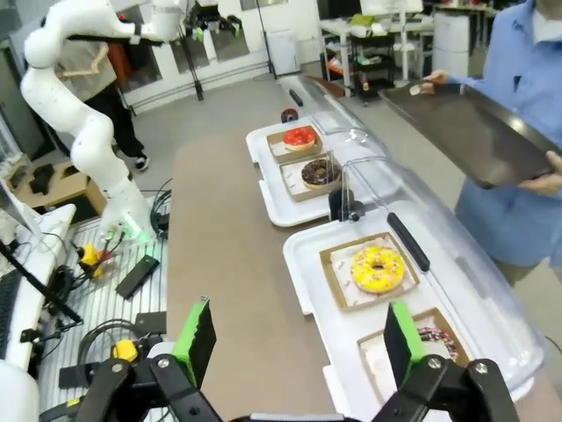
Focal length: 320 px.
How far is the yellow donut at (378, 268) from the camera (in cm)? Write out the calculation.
Real size ≈ 9.3 cm
Edges: (351, 270), (404, 270)
Size in pixels = 404 − 351 = 53 px
Depth = focal length × real size / size in pixels = 320 × 9.3 / 53 = 56.2 cm
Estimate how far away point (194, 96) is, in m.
3.93
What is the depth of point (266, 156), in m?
0.90
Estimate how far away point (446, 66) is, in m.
2.67
